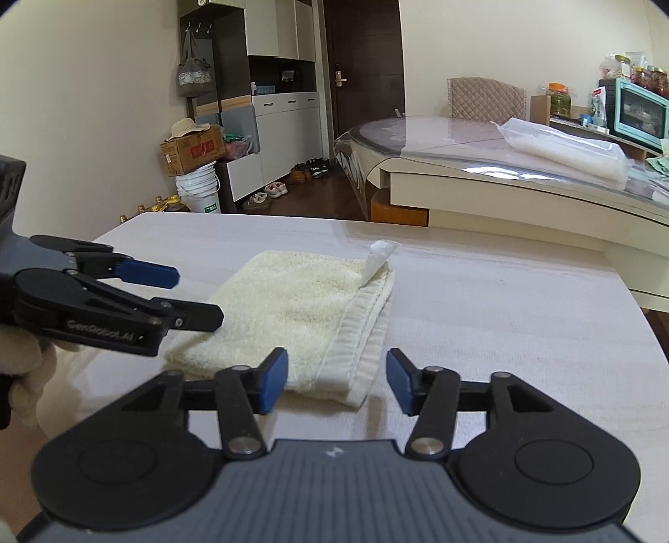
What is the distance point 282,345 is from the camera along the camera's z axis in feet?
0.627

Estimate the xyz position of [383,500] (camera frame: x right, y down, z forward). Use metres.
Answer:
(0.008, 0.037, 0.043)

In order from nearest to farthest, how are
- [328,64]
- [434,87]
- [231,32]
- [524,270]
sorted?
[524,270] → [434,87] → [231,32] → [328,64]

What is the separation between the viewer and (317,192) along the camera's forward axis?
2.613m

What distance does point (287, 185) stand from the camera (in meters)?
2.825

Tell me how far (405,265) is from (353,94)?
3386 mm

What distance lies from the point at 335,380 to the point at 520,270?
0.747 ft

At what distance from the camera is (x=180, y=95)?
1.799 metres

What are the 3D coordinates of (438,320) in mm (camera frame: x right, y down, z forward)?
(78, 29, 227)

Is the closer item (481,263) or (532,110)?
(481,263)

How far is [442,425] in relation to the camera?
6.4 cm

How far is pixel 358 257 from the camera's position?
0.319 meters

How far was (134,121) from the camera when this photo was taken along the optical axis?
152.0 cm

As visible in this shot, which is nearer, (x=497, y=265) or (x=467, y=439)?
(x=467, y=439)

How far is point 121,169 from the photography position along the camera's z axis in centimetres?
154.3

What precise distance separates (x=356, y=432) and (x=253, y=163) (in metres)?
2.496

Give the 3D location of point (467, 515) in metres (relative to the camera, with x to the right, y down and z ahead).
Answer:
(0.022, 0.038, 0.037)

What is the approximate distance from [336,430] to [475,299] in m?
0.162

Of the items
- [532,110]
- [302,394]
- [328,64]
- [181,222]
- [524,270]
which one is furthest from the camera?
[328,64]

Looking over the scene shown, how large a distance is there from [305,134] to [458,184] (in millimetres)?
2993

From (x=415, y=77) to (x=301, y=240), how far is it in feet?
5.335

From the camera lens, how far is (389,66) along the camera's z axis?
103.94 inches

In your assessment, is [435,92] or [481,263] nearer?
[481,263]
